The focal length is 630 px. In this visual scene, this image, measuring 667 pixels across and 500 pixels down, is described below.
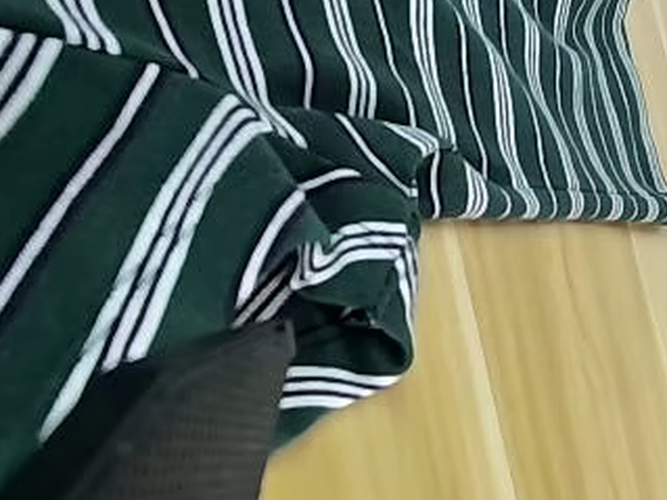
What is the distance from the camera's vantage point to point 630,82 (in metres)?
0.349

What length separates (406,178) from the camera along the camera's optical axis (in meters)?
0.187

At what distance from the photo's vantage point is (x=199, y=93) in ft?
0.461

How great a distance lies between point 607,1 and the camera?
0.351 m

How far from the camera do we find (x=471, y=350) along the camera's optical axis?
0.649ft

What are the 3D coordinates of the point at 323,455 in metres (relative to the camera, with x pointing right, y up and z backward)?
(-0.002, -0.048, -0.148)

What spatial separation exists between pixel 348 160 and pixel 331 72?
0.095 feet

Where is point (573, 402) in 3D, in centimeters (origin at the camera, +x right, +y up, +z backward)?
(9.1, -5.8, -22.8)

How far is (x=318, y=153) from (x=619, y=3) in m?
0.286

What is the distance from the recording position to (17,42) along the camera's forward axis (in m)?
0.125

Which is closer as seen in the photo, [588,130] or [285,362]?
[285,362]

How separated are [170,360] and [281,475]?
0.070 m

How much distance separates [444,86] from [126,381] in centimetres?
17.4

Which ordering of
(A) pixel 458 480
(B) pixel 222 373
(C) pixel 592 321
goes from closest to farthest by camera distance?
1. (B) pixel 222 373
2. (A) pixel 458 480
3. (C) pixel 592 321

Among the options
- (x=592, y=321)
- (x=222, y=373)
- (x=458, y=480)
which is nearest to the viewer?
(x=222, y=373)

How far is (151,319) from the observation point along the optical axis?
0.123 meters

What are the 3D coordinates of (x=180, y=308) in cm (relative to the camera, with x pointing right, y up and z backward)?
(-2.8, -1.1, -12.6)

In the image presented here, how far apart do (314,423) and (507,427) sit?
8.1cm

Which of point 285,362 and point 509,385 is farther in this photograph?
point 509,385

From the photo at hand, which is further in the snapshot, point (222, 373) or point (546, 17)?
point (546, 17)

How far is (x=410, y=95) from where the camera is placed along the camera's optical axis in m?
0.208

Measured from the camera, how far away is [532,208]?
24.0cm
